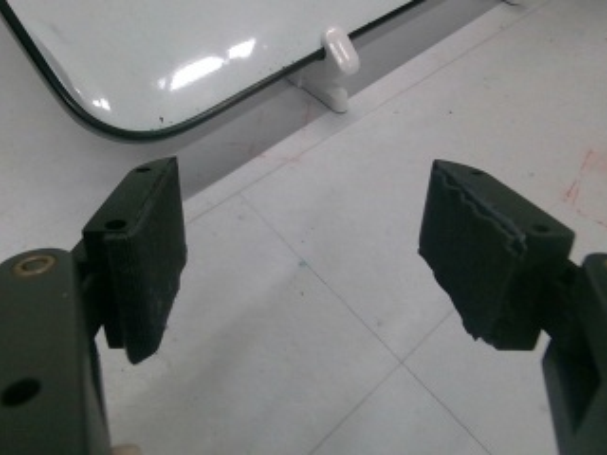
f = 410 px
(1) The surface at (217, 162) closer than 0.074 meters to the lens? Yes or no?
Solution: No.
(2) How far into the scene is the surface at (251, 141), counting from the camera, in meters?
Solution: 0.192 meters.
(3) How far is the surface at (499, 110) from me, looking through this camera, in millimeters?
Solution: 222 millimeters.
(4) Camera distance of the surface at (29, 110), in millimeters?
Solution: 189 millimeters.
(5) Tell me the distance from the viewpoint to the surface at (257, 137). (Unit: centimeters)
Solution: 19.4 centimeters.
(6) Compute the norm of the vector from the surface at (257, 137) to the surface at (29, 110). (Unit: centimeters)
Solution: 11.0 centimeters.
